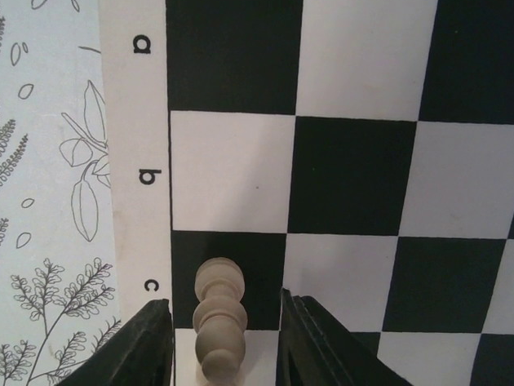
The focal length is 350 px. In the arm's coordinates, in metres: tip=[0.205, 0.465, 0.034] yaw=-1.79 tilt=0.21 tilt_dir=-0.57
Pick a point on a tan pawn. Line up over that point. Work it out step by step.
Tan pawn: pixel (219, 317)
Where the gripper would land: (234, 317)
Offset right in the image ≈ -0.004 m
Offset up in the image ≈ 0.003 m
Image right, in the arm's axes = (cos(yaw), sin(yaw)) = (cos(-1.79), sin(-1.79)) = (-0.217, -0.976)
Image up, in the arm's axes = (-sin(yaw), cos(yaw)) = (0.976, -0.217)
Move = offset right × image right + offset up × image up = -0.004 × (-0.217, -0.976) + 0.003 × (0.976, -0.217) = (0.004, 0.003) m
Target = tip + move = (0.205, 0.465) + (0.004, 0.003) = (0.209, 0.468) m
Distance to move = √(0.004² + 0.003²) = 0.005 m
Lined up already (within 0.02 m)? 0.005 < 0.02, so yes
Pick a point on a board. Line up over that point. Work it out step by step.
Board: pixel (339, 139)
Where the gripper would land: (234, 317)
Offset right in the image ≈ 0.034 m
Offset up in the image ≈ 0.045 m
Image right, in the arm's axes = (cos(yaw), sin(yaw)) = (cos(-1.79), sin(-1.79)) = (-0.217, -0.976)
Image up, in the arm's axes = (-sin(yaw), cos(yaw)) = (0.976, -0.217)
Move = offset right × image right + offset up × image up = 0.034 × (-0.217, -0.976) + 0.045 × (0.976, -0.217) = (0.037, -0.043) m
Target = tip + move = (0.205, 0.465) + (0.037, -0.043) = (0.242, 0.422) m
Distance to move = √(0.037² + (-0.043)²) = 0.057 m
Lined up already (within 0.02 m)? 0.057 ≥ 0.02, so no
